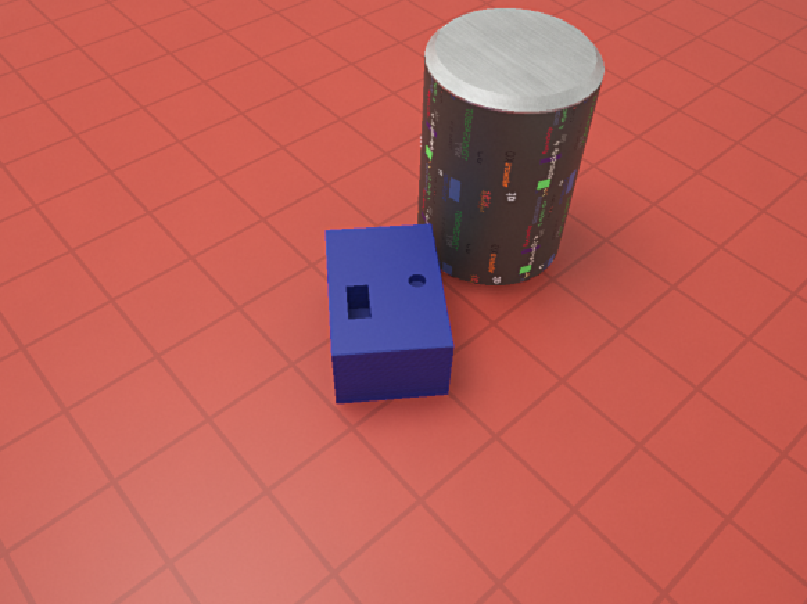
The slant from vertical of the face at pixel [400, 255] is 90 deg.
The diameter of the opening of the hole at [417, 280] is 0.008 m.
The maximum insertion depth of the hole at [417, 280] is 0.005 m.
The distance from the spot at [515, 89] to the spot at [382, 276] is 0.095 m.
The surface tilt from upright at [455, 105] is 0 deg.
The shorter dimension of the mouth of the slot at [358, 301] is 0.010 m.
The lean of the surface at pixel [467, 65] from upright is 90 deg.
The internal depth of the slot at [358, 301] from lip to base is 0.016 m.
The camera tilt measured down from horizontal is 50 deg.
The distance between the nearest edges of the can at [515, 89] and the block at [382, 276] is 0.004 m.
